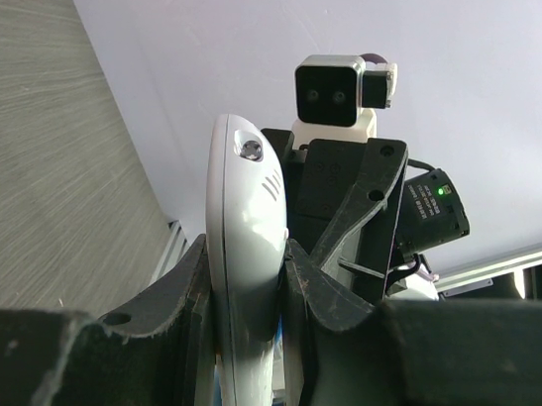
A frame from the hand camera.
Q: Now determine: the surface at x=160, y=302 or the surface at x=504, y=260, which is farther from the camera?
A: My answer is the surface at x=504, y=260.
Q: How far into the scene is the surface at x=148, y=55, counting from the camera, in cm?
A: 63.4 cm or so.
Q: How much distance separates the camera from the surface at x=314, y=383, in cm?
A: It's roughly 6.3 cm from the lens.
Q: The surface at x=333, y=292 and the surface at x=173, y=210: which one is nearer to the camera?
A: The surface at x=333, y=292 is nearer the lens.
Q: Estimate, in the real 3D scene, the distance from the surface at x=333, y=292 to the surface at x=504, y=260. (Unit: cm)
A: roughly 87.9 cm
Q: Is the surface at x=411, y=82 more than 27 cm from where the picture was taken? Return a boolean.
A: true
